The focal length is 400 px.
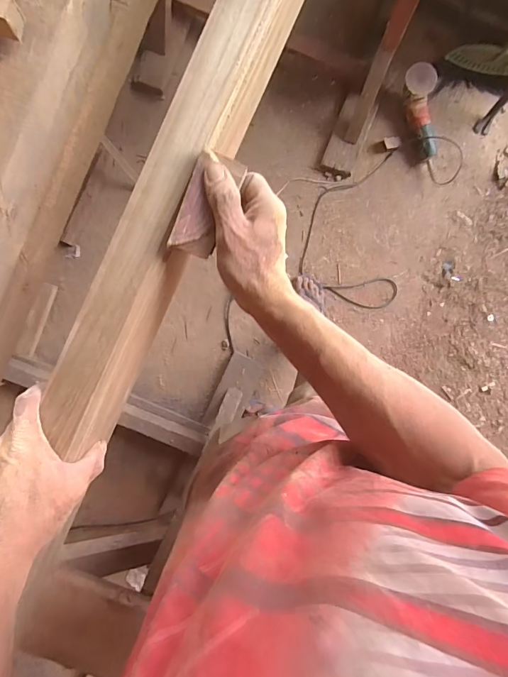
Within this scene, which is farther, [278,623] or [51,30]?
[51,30]

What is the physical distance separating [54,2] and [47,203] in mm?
190

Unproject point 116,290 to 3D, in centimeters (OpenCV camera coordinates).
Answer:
(-13.0, -4.5, 37.6)

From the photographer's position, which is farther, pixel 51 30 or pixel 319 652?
pixel 51 30

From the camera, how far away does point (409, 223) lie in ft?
4.308

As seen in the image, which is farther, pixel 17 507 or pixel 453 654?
pixel 17 507

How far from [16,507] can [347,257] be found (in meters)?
1.187

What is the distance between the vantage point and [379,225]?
4.312 ft

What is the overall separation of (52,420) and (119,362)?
0.080 meters

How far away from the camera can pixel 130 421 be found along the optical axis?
118.7 centimetres

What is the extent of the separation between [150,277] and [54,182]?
194 mm

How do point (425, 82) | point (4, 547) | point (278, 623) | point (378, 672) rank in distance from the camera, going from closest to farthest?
point (378, 672), point (278, 623), point (4, 547), point (425, 82)

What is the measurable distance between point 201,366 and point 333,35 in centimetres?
119.9

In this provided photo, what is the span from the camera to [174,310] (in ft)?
4.302

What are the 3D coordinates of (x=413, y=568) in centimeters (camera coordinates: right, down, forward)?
(8.1, 11.6, 20.1)

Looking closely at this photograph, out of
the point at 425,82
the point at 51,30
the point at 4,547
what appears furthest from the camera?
the point at 425,82

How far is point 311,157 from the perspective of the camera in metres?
1.317

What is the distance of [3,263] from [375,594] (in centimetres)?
45.7

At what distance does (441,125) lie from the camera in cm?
133.1

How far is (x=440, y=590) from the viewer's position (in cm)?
18.6

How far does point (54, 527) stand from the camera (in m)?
0.340

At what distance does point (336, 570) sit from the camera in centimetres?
21.7

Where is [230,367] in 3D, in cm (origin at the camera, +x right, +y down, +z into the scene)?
(-7.8, 9.4, 129.9)
